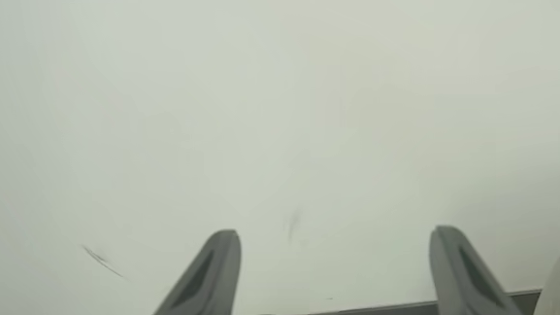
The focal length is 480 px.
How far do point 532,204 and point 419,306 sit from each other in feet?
0.644

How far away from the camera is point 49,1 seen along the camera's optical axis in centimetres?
54.4

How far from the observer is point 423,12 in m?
0.499

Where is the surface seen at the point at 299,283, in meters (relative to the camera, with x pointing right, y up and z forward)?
(0.027, -0.168, 0.638)

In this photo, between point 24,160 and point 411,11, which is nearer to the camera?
point 411,11

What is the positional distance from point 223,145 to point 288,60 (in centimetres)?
12.1

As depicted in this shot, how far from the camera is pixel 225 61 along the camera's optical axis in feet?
1.781

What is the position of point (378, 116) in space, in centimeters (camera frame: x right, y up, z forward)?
(10.8, 4.5, 54.1)

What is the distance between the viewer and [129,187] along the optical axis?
61.2cm

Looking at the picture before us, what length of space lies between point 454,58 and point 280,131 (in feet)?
0.650

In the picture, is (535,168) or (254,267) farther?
(254,267)

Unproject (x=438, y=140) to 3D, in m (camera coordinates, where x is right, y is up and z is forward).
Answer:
(0.177, 0.020, 0.543)

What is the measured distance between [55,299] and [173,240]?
220mm

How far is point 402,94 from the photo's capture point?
531 millimetres

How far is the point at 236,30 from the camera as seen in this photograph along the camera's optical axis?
53.0 cm

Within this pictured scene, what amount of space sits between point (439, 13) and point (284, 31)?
15.2 cm

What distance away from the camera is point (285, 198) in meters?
0.593

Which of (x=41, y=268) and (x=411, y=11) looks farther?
(x=41, y=268)

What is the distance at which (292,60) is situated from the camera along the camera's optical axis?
53.3cm

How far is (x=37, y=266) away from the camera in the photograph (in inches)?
26.59

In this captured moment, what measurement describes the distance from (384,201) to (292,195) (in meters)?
0.112
